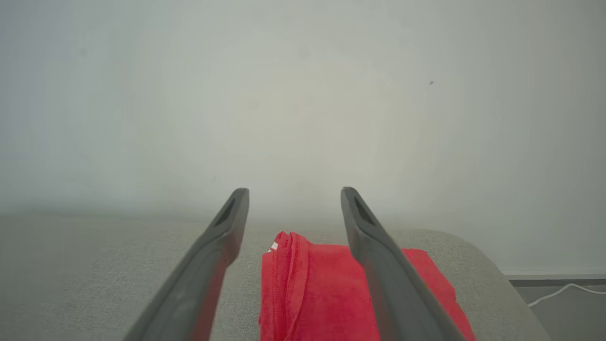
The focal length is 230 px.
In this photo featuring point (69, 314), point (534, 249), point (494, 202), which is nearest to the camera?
point (69, 314)

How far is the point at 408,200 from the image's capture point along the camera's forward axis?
500 mm

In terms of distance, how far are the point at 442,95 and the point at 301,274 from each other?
1.193 feet

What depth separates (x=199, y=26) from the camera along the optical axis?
0.313m

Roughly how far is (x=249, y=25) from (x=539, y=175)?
0.622 metres

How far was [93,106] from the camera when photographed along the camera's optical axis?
1.192 feet

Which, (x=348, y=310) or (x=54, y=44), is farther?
(x=54, y=44)

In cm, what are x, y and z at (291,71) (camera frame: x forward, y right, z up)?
(35.4, -1.7, 14.8)

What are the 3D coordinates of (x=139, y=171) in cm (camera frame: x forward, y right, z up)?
(46.2, -32.9, -0.5)

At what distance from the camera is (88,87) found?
346 mm

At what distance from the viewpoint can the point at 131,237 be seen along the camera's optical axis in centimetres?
25.7

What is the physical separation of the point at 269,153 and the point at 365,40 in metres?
0.245

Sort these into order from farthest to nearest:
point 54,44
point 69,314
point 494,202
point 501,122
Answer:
point 494,202 > point 501,122 > point 54,44 > point 69,314

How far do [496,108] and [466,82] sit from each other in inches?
3.28

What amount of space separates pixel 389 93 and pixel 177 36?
327mm

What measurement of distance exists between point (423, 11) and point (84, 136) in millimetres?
579

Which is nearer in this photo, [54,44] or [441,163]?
[54,44]

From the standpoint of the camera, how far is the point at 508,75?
0.366 metres

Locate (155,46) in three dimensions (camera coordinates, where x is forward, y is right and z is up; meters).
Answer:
(0.322, -0.209, 0.173)

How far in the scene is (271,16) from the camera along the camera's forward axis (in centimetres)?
31.1

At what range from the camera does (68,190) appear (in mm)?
468

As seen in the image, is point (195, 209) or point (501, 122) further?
point (195, 209)

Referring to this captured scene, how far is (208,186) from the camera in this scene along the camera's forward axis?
0.488 m
